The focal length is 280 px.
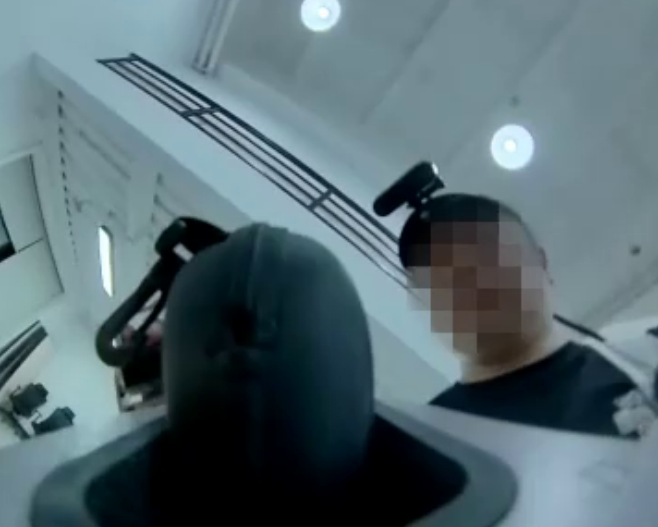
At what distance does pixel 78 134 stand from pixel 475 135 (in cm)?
441.3

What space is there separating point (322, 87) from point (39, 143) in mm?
3414

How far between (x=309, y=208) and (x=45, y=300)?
4.876 meters

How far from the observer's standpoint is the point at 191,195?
64.18 inches

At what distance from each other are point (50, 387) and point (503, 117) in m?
7.408

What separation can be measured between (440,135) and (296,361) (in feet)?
12.475

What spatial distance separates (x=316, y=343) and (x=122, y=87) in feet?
8.896

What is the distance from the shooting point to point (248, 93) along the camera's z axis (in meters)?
3.278

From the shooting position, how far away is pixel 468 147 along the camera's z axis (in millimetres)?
3230

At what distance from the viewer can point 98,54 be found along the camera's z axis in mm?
1867

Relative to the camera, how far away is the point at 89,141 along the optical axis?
6.371 ft

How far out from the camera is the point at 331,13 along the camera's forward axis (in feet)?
8.786

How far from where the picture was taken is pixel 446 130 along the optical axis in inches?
126.14

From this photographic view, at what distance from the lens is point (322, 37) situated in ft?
9.530

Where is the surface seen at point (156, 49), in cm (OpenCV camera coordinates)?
(-194.6, -264.8, 245.4)

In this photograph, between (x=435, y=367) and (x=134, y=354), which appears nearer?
(x=134, y=354)

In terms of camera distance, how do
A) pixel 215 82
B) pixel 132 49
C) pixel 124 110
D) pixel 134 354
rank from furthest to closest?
1. pixel 215 82
2. pixel 132 49
3. pixel 124 110
4. pixel 134 354

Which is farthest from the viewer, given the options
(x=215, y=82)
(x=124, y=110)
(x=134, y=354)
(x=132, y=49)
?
(x=215, y=82)

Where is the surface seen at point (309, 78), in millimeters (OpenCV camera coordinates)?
(-167, -2353, 3197)

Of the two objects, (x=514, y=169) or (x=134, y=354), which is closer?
(x=134, y=354)

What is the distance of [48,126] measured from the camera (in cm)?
186.9

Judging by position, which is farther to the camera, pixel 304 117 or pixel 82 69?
pixel 304 117

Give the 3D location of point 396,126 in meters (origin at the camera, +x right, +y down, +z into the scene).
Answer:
(0.873, -1.677, 3.308)
